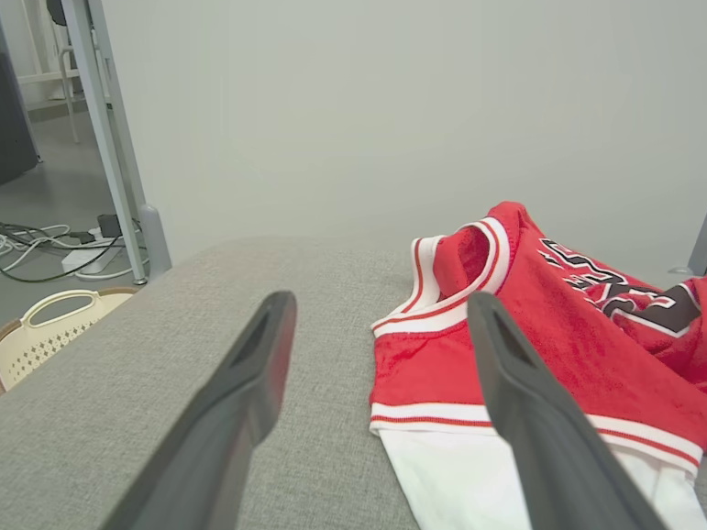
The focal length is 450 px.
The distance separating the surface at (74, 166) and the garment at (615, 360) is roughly 226.4 cm.
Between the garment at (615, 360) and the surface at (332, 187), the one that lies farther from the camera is the surface at (332, 187).
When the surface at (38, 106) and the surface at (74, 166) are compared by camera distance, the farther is the surface at (38, 106).
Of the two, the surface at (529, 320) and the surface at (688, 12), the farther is the surface at (688, 12).
